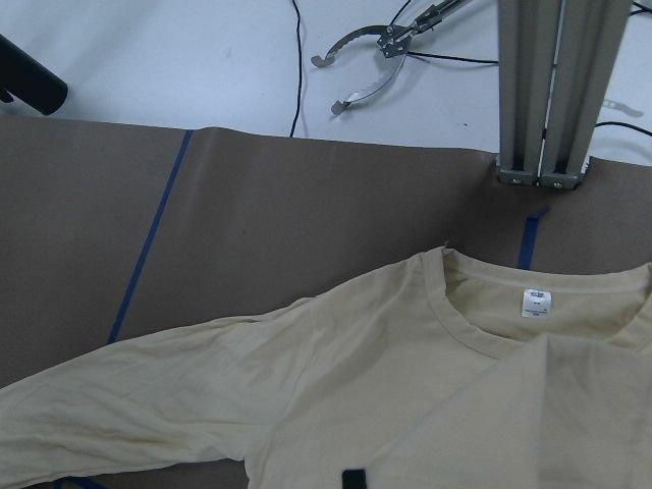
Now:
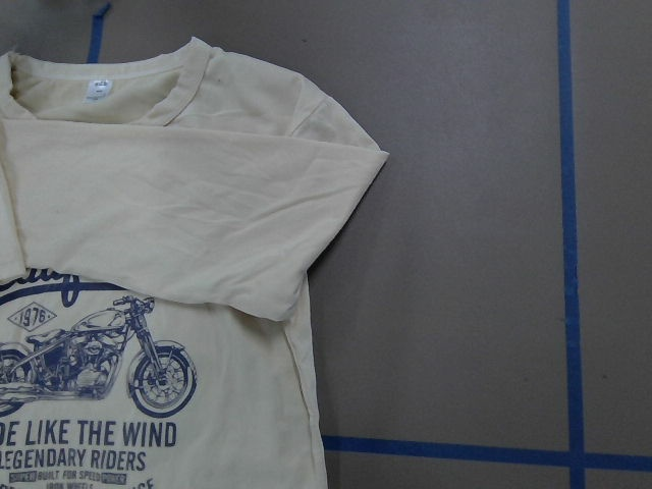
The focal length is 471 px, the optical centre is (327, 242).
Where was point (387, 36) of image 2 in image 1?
out of view
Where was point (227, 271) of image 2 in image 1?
out of view
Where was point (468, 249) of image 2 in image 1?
out of view
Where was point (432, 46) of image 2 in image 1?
out of view
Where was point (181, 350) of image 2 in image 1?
out of view
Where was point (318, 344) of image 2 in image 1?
out of view
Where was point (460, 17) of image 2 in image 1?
out of view
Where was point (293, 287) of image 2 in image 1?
out of view
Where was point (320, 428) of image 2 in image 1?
out of view
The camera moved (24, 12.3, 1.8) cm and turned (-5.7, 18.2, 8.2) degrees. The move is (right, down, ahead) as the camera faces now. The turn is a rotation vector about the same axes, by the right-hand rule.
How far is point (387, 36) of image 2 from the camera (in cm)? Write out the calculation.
Same point in image 1: out of view, so can't triangulate
Depth ≈ 39.7 cm
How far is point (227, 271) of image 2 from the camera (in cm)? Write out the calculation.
Same point in image 1: out of view, so can't triangulate
Depth ≈ 36.0 cm
